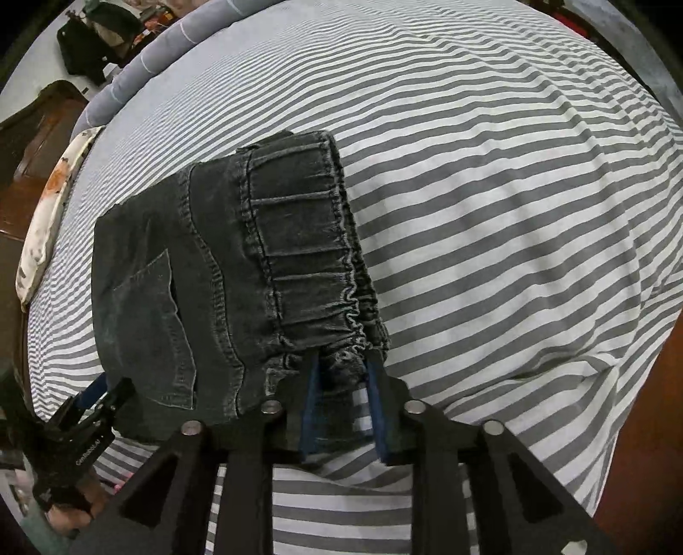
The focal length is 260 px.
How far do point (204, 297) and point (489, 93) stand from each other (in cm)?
28.8

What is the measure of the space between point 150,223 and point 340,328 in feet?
0.523

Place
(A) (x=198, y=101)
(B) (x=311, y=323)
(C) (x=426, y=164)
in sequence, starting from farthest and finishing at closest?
(A) (x=198, y=101), (C) (x=426, y=164), (B) (x=311, y=323)

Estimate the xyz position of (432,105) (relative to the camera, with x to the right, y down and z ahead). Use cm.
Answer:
(7.5, -15.0, 16.8)

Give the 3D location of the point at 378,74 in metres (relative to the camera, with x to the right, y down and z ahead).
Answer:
(0.037, -0.210, 0.193)

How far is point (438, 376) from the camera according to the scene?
13.3 cm

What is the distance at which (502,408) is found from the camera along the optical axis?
0.108 metres

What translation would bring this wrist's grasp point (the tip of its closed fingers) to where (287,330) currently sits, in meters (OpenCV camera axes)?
(-0.028, -0.015, 0.002)

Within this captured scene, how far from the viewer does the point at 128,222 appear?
0.154m

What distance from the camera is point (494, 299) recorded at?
132mm

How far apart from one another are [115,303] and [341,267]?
204 millimetres

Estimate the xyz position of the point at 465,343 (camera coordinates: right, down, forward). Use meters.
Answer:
(0.070, 0.031, 0.133)

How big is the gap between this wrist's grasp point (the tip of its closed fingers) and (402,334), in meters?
0.038

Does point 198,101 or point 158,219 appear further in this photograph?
point 198,101

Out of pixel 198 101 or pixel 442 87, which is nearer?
pixel 442 87

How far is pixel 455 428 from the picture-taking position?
2.55 inches

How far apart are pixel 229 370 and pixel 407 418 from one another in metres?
0.120

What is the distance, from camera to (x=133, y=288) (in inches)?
6.48

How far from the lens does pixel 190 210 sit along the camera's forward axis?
0.471 ft

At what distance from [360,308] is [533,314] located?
0.103 meters

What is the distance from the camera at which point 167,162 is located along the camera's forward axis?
0.804 ft

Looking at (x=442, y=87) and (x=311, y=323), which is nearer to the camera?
(x=311, y=323)

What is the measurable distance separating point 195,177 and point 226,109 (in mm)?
182

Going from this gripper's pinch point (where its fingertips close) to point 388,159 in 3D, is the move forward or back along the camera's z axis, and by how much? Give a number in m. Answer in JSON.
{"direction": "forward", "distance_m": 0.034}

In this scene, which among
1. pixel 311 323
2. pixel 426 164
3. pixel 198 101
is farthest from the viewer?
pixel 198 101

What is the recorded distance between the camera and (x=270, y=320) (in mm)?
135

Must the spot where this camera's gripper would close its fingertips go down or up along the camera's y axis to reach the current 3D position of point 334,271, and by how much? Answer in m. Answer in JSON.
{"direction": "up", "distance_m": 0.045}
